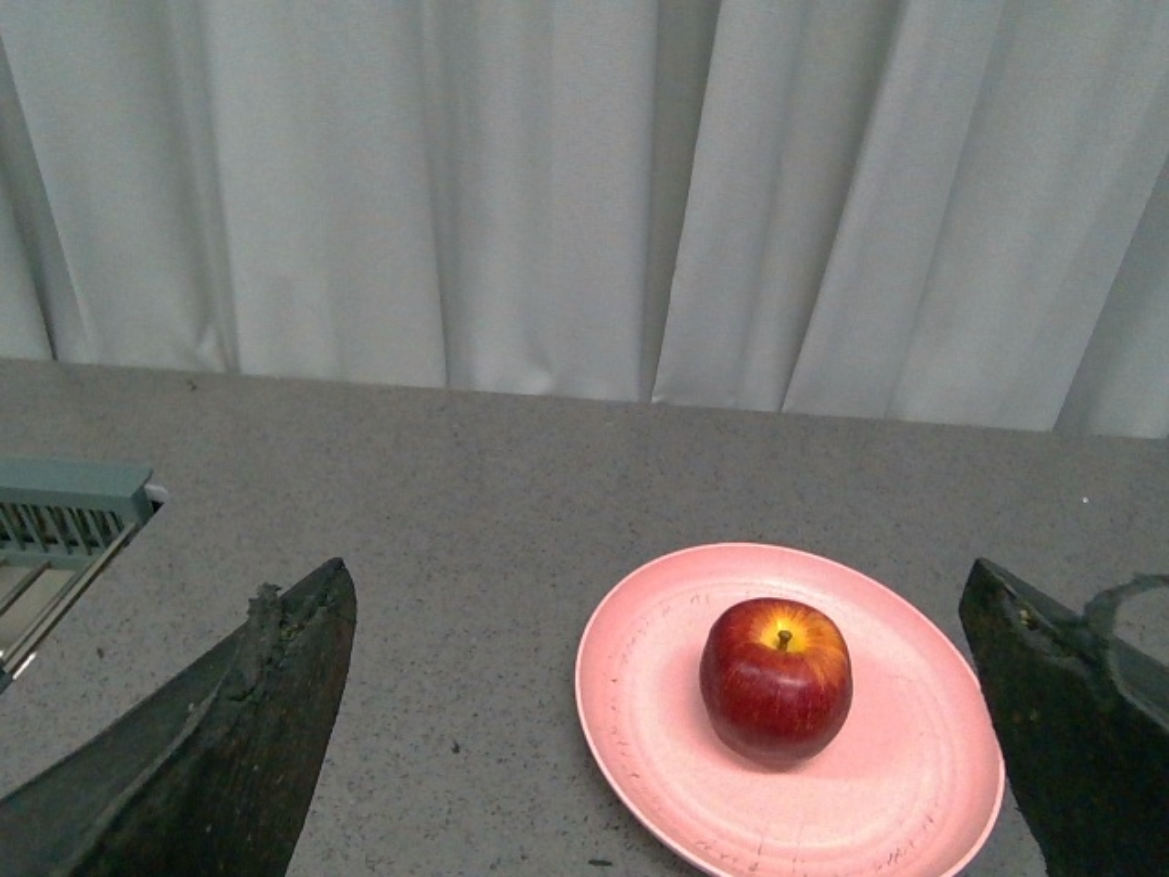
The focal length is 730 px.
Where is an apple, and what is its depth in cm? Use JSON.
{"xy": [777, 682], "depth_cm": 35.0}
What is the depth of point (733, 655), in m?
0.36
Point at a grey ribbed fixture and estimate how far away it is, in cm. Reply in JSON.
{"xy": [55, 538], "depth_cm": 57.9}
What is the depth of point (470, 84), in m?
0.57
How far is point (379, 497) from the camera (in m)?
0.57
